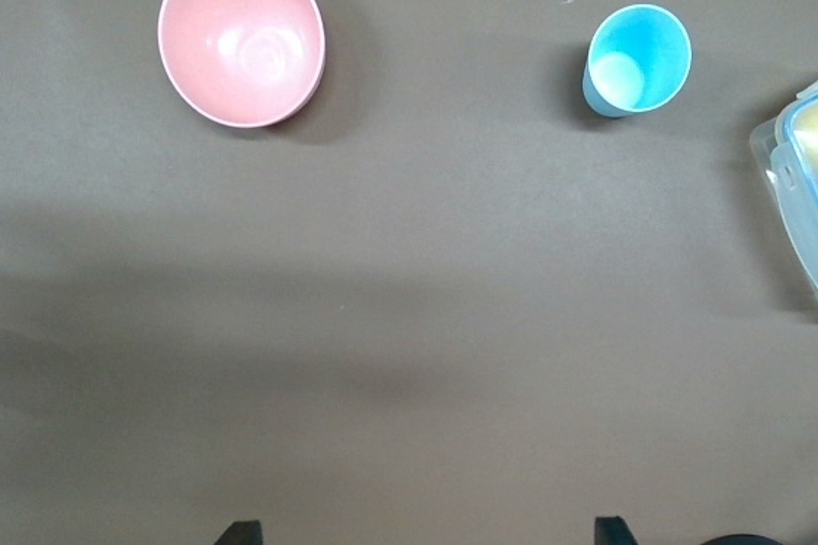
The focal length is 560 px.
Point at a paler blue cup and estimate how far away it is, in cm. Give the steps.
Location: (637, 67)
Opposite edges: (637, 5), (637, 112)
Apparent size = 112 - 5 = 107 px
Actual size: about 9.0 cm
Depth = focal length * actual size / apparent size = 560 * 9.0 / 107 = 47.1 cm
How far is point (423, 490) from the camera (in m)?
0.566
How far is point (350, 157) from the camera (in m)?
0.512
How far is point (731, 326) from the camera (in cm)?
53.3
